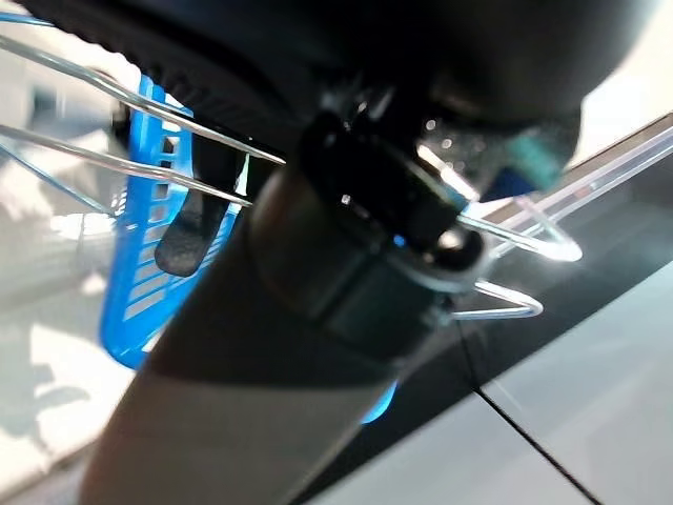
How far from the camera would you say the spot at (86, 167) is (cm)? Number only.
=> 43.9
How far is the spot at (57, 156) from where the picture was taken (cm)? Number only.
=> 42.6
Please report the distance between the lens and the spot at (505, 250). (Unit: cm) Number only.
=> 57.2
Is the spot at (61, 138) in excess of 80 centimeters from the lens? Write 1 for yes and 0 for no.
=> 0
